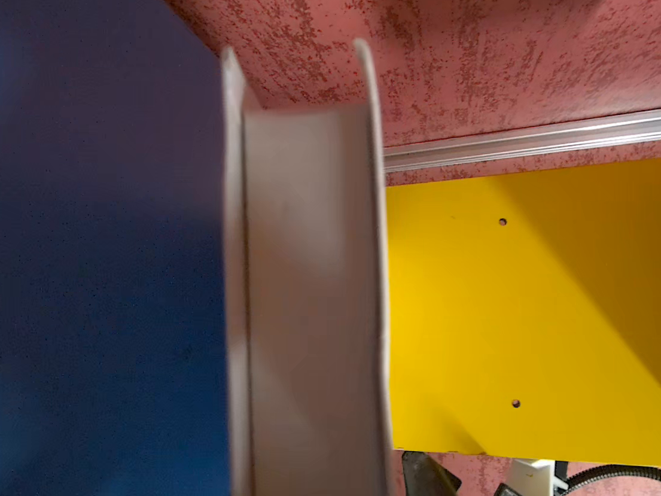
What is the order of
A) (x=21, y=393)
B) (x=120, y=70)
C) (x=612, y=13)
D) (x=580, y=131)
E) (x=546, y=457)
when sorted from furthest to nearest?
(x=580, y=131) > (x=612, y=13) > (x=546, y=457) > (x=120, y=70) > (x=21, y=393)

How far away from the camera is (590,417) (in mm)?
280

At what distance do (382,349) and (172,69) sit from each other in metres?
0.115

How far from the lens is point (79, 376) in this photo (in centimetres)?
9.4

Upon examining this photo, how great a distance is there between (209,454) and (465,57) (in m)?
0.373

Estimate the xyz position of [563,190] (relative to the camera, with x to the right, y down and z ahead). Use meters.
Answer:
(0.177, -0.041, 0.302)

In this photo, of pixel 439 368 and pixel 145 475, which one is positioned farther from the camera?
pixel 439 368

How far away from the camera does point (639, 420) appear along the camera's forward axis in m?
0.271

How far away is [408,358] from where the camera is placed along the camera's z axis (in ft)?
1.048

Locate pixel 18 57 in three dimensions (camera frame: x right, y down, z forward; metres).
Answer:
(-0.065, -0.037, 0.086)

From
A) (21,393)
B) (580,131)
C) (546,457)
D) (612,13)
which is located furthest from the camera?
(580,131)

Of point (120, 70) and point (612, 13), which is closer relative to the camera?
point (120, 70)

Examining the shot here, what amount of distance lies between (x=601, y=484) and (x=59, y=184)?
29.48 inches

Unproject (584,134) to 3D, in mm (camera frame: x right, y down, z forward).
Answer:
(376, -157, 585)

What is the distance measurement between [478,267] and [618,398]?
0.126 m

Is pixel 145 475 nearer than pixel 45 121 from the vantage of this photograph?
No

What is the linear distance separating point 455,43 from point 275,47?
157mm

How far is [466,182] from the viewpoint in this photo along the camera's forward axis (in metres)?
0.323

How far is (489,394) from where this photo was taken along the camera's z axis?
300mm

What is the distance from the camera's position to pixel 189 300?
0.136 m

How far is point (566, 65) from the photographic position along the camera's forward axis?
0.399 metres

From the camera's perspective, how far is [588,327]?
28.6 cm

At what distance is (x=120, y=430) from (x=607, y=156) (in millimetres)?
705
